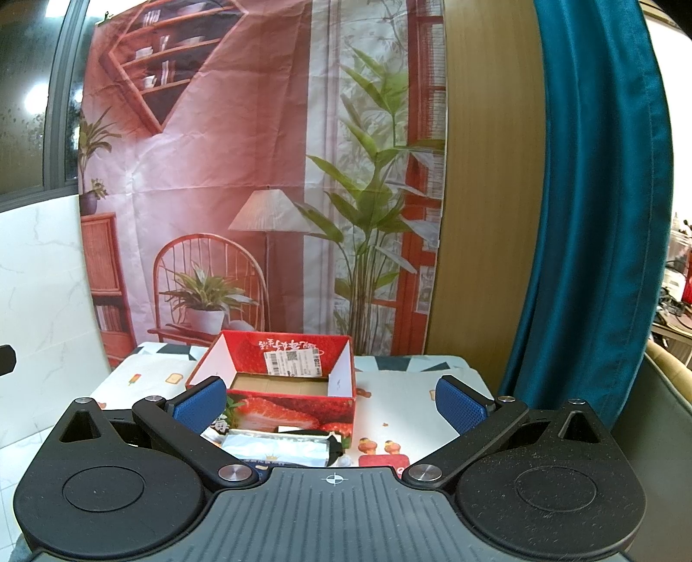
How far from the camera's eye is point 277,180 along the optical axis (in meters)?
0.852

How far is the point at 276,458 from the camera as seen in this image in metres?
0.464

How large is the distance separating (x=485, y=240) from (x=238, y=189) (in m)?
0.708

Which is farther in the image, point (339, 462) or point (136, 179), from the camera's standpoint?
point (136, 179)

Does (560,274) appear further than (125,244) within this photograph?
No

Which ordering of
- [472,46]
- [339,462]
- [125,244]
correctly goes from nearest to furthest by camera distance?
[339,462], [472,46], [125,244]

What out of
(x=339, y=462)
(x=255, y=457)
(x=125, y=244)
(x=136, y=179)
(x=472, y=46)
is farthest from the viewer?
(x=125, y=244)

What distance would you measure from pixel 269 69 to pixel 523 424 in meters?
0.974

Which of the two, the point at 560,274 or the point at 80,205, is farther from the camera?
the point at 80,205

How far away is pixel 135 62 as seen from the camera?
0.699m

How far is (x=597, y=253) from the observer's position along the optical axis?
1.392 ft

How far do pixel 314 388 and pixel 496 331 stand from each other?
0.545 meters

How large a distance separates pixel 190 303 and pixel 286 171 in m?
0.523

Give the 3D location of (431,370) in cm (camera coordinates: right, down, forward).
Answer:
(26.3, 18.0, 82.7)

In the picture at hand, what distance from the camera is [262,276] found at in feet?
3.149

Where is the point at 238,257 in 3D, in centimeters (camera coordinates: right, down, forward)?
(-28.4, -13.6, 94.0)

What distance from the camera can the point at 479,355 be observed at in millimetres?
915

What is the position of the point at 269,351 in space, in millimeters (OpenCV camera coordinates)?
(-148, 112, 745)

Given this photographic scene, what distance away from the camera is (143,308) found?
40.05 inches

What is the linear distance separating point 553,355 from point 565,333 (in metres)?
0.053

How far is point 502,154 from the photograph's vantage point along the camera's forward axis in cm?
71.3

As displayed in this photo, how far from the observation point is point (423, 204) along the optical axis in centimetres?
85.7

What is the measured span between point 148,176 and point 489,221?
3.372 ft
